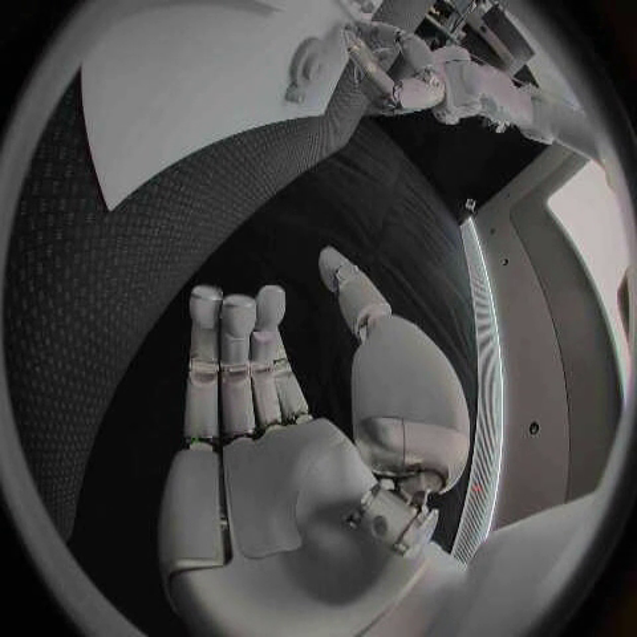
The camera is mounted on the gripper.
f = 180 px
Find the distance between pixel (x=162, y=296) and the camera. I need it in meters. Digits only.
0.189
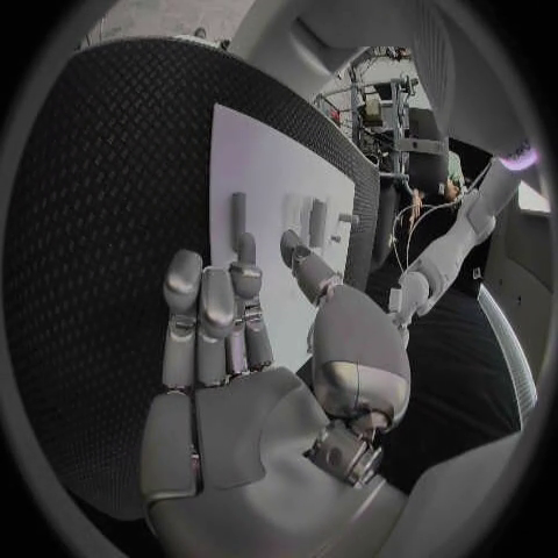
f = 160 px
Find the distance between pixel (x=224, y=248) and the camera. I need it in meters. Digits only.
0.166
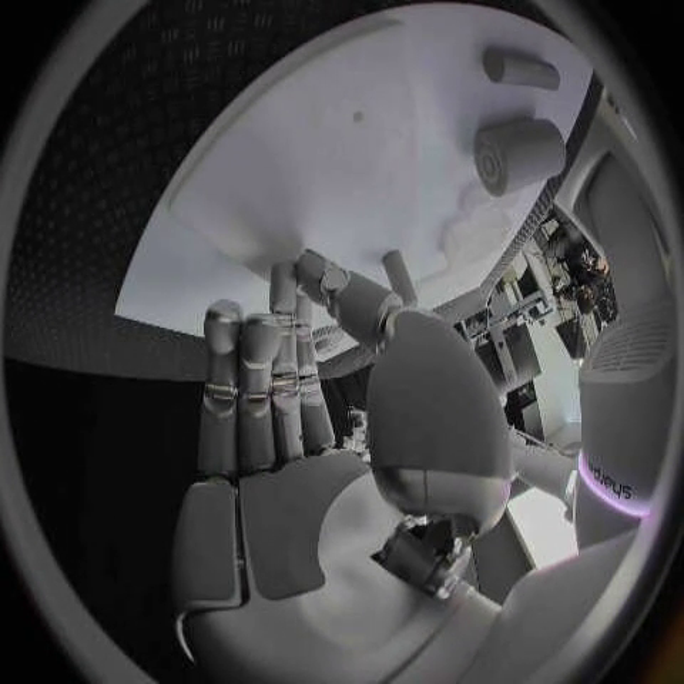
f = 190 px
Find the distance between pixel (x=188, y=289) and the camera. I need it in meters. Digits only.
0.114
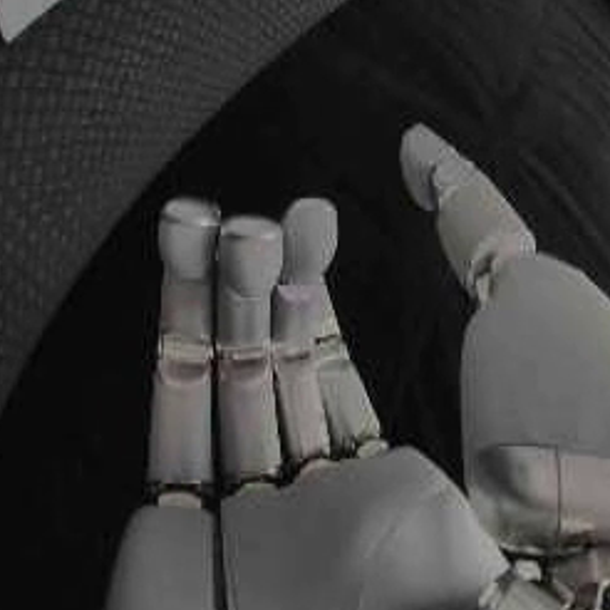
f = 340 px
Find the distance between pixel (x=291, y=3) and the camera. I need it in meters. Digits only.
0.261
